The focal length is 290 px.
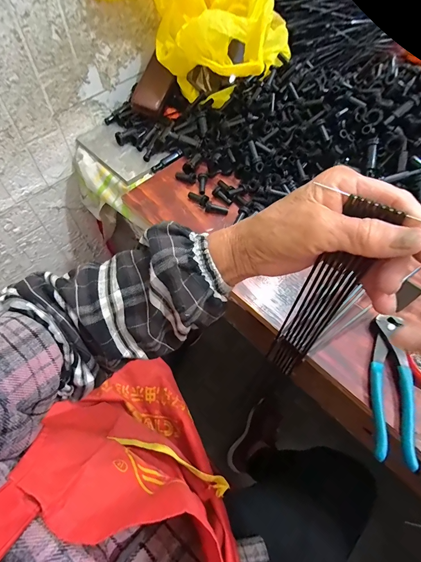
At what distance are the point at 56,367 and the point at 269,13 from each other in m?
0.608

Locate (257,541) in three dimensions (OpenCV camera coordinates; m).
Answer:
(0.064, 0.369, 0.406)

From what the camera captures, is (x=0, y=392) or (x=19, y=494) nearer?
(x=19, y=494)

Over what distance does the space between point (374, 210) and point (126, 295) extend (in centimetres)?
19.2

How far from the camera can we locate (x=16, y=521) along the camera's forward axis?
0.133 m

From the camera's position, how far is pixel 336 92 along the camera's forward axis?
50.5 centimetres

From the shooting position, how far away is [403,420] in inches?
12.92

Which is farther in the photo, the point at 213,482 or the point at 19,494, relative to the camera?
the point at 213,482

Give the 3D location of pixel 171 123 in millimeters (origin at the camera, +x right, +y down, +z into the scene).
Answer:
(-83, -316, 584)

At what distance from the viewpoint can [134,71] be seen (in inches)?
24.32

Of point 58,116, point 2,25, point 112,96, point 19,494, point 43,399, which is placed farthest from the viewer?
point 112,96

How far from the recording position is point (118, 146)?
1.935 feet

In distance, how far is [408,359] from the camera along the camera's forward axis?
1.179 ft

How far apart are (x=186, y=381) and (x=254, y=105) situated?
37.64 inches

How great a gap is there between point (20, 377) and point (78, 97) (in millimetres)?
590

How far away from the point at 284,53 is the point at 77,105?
41.8cm

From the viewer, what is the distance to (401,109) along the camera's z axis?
0.500 meters

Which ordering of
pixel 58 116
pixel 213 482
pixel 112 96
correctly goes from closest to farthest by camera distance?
1. pixel 213 482
2. pixel 58 116
3. pixel 112 96

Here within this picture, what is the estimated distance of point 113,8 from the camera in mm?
511

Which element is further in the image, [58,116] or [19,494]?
[58,116]

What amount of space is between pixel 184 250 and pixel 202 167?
1.162 ft

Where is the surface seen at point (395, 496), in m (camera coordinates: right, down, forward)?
(0.596, 0.709, 0.992)

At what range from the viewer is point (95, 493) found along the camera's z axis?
7.12 inches
